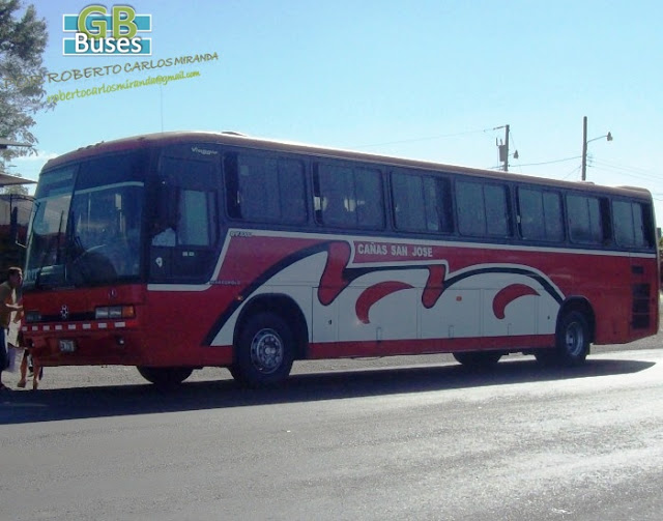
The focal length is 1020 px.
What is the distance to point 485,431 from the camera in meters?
10.3

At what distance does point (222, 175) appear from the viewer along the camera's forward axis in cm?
1346

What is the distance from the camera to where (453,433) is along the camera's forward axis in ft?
33.3

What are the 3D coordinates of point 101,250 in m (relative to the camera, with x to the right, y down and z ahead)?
(-2.91, -0.13, 12.88)

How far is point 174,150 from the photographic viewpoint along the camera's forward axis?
12930 mm

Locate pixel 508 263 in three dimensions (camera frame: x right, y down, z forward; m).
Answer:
(3.18, 0.06, 18.38)

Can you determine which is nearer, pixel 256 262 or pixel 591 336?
pixel 256 262

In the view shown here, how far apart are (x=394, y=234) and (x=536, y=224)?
4.21 m

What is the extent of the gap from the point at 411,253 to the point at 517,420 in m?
5.60

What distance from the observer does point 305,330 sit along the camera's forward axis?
14.5 m

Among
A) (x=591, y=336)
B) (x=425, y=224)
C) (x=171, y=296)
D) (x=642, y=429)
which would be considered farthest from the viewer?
(x=591, y=336)

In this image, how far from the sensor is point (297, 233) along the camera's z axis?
14.5 m

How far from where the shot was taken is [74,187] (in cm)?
1345

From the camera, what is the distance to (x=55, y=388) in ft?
48.5

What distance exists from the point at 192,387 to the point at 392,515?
344 inches

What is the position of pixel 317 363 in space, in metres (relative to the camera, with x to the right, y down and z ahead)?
(-0.28, 2.03, 20.20)

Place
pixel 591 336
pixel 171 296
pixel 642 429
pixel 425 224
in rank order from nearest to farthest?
pixel 642 429 → pixel 171 296 → pixel 425 224 → pixel 591 336

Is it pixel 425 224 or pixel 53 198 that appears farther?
pixel 425 224

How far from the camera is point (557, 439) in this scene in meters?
9.83

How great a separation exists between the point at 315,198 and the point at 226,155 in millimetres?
1757

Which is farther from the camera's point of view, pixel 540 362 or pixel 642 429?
pixel 540 362

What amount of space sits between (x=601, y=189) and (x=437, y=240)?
5654mm

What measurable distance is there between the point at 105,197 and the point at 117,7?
1413 centimetres
